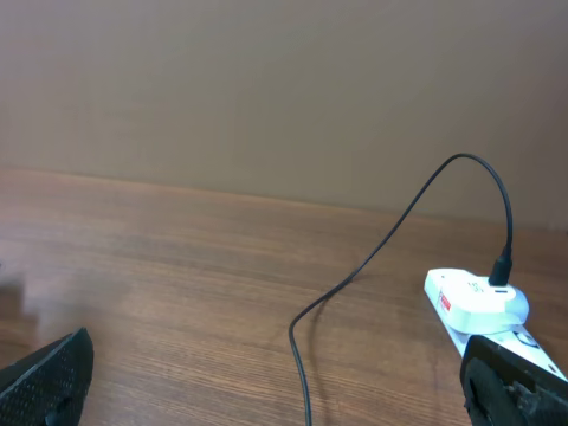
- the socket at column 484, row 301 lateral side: right
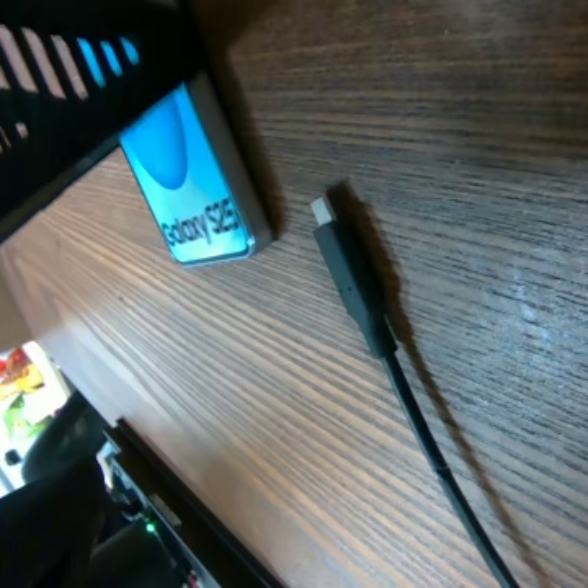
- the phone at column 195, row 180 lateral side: left
